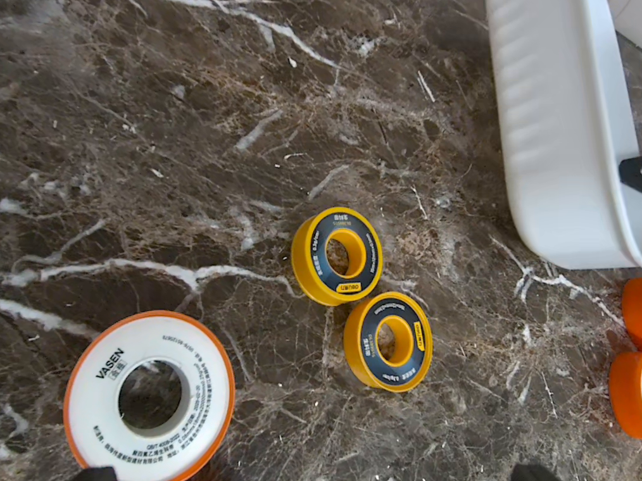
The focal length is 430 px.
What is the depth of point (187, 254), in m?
0.234
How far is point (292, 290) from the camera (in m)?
0.257
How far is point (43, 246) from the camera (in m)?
0.204
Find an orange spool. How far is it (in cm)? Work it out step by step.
Position in the image: (95, 411)
Edges: (80, 357), (221, 444)
Apparent size = √((221 - 80)² + (444 - 357)²) = 166 px
Real size ≈ 7.3 cm
Distance from the camera = focal length · real size / apparent size = 430 · 7.3 / 166 = 18.9 cm
